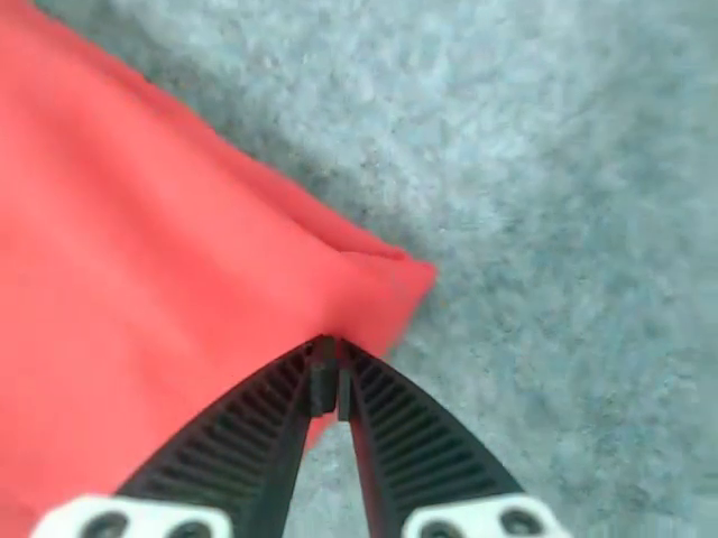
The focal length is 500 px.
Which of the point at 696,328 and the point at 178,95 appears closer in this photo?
the point at 178,95

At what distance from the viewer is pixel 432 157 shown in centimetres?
12.9

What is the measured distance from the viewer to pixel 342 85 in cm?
12.2

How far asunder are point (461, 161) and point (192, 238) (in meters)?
0.070

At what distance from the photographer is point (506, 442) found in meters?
0.154

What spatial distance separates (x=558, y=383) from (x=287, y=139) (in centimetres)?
10.3

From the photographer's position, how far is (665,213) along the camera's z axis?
136 millimetres

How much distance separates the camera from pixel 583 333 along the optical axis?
0.145 meters

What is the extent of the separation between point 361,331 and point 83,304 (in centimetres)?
7.3

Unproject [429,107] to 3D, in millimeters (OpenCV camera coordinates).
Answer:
(15, -40, 125)

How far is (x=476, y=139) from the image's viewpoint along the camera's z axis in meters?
0.128

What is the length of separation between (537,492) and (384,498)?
0.098 meters

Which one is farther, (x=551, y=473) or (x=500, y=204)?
(x=551, y=473)

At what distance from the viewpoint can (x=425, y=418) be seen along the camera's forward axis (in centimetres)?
10.0

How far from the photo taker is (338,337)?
0.440 ft

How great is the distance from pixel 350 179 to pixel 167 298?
5.6 centimetres

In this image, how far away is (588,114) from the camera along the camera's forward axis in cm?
12.7

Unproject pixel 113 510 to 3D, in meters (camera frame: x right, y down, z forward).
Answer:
(-0.036, 0.034, 0.072)

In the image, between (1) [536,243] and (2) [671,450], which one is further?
(2) [671,450]

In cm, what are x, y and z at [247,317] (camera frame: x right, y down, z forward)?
(-3.2, 1.3, 13.4)
